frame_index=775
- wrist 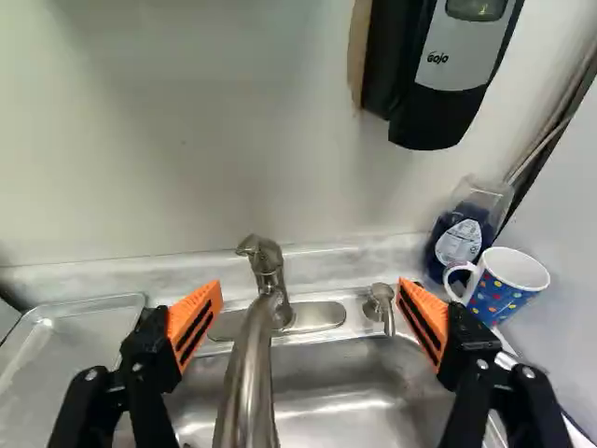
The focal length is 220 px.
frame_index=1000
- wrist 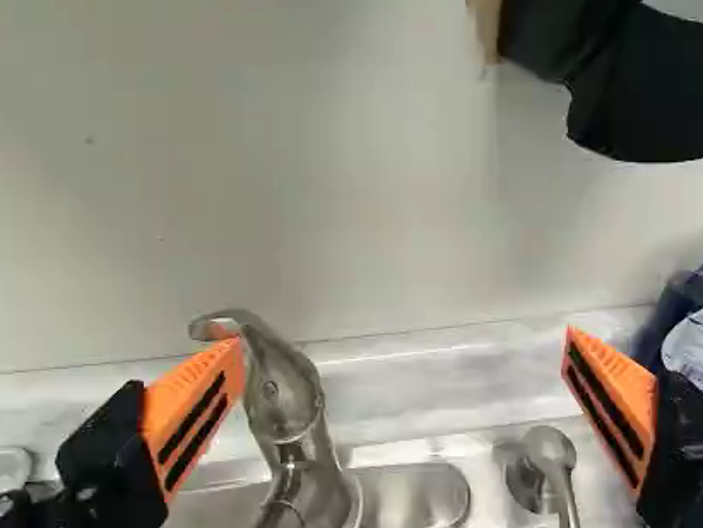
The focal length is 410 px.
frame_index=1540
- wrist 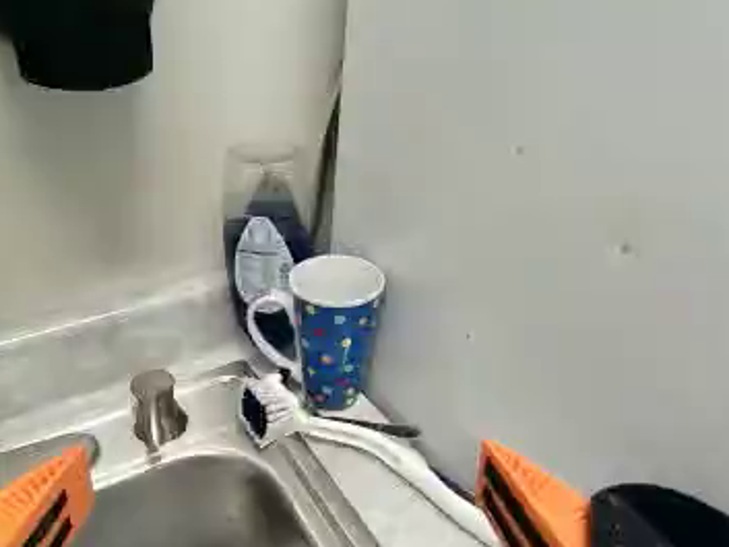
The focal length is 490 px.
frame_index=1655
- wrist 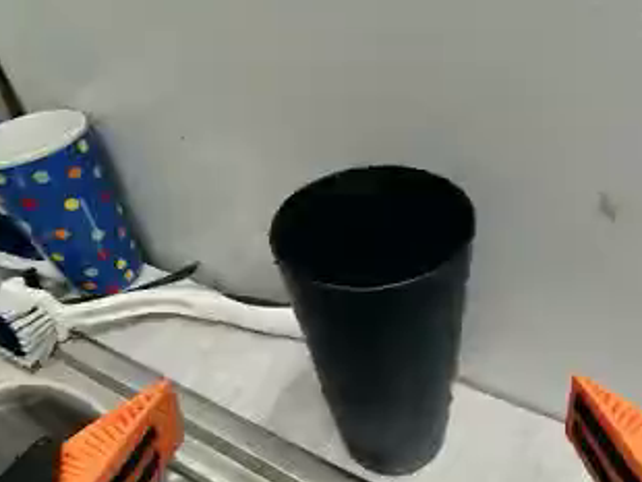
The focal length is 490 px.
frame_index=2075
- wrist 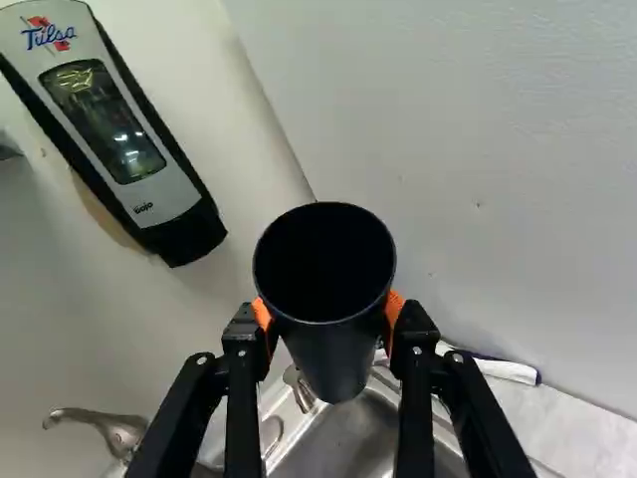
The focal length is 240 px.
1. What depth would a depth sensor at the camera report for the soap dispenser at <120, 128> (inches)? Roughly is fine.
10 in
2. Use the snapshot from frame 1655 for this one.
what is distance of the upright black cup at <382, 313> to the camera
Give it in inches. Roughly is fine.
7 in
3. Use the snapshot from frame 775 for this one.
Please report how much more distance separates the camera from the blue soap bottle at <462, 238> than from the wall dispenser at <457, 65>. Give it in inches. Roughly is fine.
7 in
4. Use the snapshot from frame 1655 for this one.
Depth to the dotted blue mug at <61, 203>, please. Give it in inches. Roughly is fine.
15 in
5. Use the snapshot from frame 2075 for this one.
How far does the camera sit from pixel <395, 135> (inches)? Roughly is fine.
10 in
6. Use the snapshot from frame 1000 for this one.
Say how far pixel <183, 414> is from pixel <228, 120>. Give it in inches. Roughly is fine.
7 in
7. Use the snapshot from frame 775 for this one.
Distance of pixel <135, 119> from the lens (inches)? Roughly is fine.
11 in
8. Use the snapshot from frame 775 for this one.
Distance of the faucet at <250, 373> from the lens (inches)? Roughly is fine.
7 in
